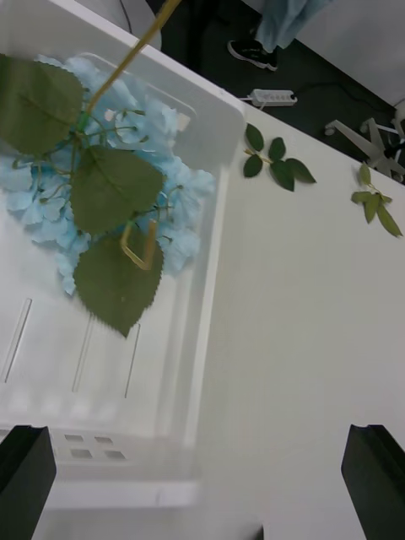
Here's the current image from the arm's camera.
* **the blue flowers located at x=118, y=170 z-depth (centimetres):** 29.7
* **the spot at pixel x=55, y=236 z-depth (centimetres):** 31.7
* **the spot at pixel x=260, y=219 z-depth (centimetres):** 48.9
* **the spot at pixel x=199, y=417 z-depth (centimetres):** 36.9
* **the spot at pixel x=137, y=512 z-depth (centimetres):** 31.5
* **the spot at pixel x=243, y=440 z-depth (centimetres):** 38.8
